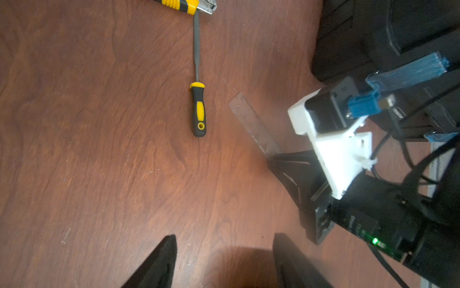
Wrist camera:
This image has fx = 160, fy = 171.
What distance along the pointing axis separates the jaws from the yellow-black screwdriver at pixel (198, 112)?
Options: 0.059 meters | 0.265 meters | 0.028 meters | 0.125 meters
0.125 meters
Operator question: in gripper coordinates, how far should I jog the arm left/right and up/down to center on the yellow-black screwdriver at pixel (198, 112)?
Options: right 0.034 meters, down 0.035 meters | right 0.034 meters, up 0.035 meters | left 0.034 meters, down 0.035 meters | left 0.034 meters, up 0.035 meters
left 0.034 meters, up 0.035 meters
